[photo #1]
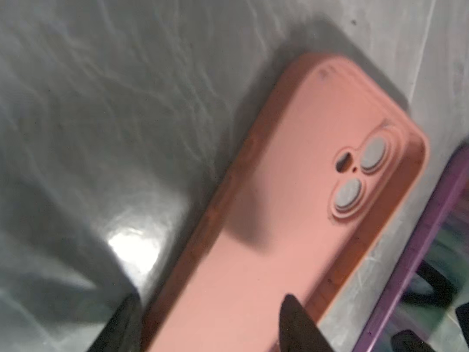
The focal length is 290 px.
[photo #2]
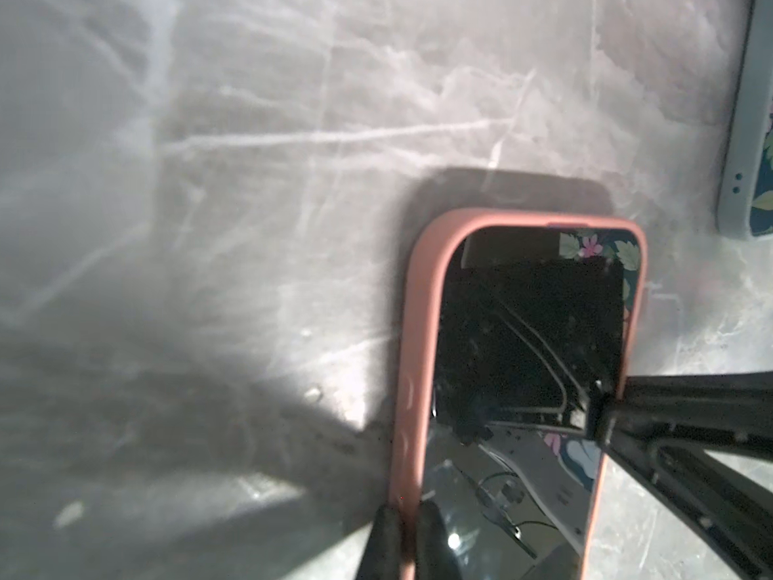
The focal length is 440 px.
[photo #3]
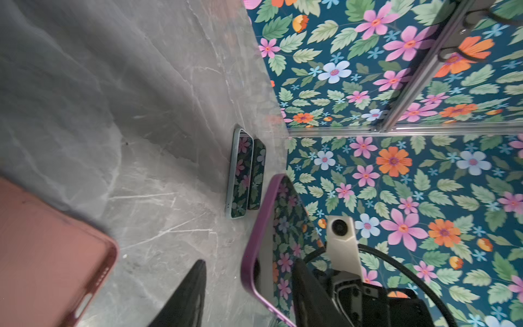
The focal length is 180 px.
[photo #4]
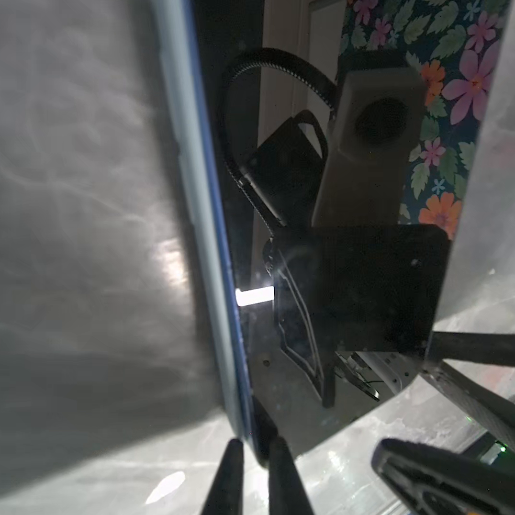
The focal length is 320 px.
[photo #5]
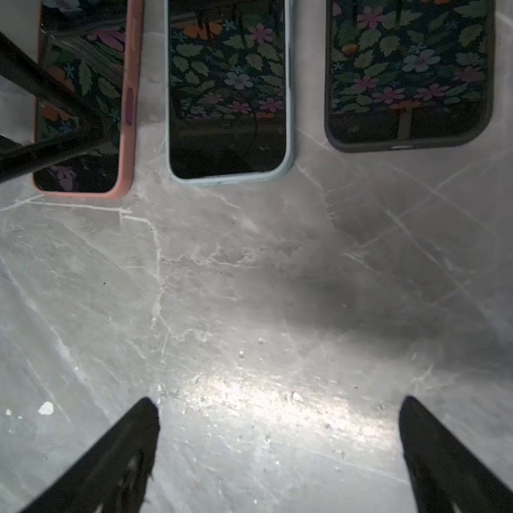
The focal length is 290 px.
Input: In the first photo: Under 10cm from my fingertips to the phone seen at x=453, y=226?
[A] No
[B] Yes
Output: A
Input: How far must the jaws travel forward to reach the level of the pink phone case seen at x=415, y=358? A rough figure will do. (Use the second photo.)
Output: 1cm
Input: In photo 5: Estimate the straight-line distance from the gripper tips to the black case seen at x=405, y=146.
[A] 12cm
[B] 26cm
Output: A
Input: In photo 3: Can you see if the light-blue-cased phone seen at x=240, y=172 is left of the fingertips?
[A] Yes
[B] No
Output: A
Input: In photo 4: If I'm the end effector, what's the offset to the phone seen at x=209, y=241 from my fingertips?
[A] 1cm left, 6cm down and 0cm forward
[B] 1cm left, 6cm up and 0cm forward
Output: B
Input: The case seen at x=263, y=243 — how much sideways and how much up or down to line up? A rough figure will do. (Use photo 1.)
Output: 2cm right and 1cm up
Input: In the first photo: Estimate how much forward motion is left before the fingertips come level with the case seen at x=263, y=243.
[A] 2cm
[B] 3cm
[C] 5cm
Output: A
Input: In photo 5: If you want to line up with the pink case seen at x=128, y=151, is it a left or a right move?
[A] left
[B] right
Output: A
